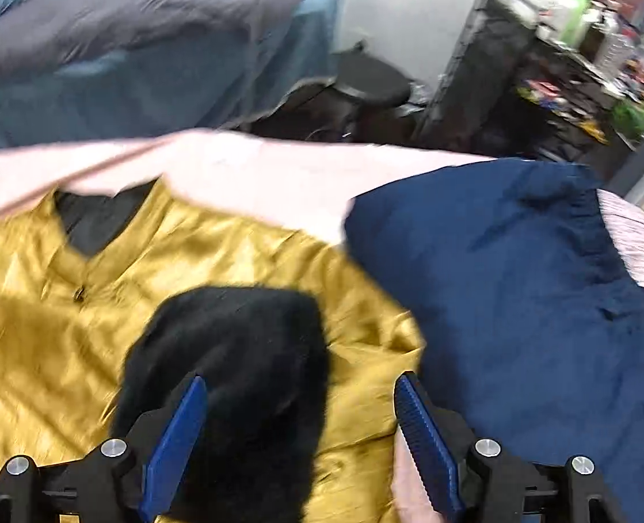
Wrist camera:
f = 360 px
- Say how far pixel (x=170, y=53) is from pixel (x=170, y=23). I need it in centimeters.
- 7.9 cm
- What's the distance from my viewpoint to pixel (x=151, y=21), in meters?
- 0.635 m
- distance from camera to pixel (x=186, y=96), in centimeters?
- 79.1 cm
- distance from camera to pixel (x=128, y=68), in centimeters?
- 71.1 cm
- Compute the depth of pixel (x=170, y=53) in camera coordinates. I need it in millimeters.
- 685 mm
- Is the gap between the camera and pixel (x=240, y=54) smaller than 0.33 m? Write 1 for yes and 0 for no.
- 0
